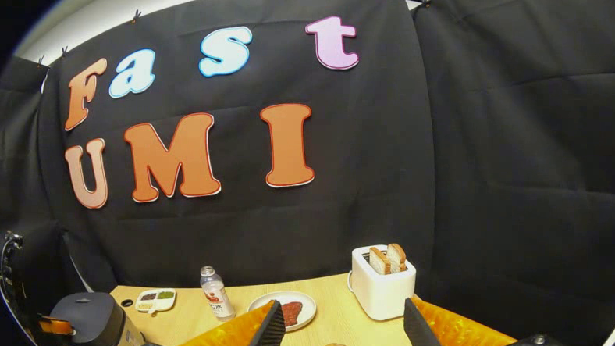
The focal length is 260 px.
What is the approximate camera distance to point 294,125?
796mm

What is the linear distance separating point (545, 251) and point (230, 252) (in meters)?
0.994

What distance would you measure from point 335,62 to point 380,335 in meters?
0.939

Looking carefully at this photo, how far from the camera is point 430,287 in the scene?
0.859 metres

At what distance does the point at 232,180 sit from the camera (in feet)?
2.567

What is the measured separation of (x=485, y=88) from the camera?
0.619 meters

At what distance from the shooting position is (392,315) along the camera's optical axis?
1.597ft

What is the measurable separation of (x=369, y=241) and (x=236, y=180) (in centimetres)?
53.1

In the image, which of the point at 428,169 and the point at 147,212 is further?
the point at 428,169

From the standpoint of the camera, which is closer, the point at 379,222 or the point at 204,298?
the point at 204,298

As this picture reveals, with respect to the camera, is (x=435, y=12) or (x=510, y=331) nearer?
(x=510, y=331)

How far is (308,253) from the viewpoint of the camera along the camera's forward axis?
0.839 m

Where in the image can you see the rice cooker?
(91, 324)

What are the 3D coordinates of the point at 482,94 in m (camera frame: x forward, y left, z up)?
(0.633, -0.556, 0.310)

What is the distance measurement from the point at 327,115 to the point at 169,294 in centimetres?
89.3

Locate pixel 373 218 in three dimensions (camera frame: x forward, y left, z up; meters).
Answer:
(0.865, -0.237, -0.185)

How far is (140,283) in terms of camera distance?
2.485 ft

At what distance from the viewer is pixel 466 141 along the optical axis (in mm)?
723
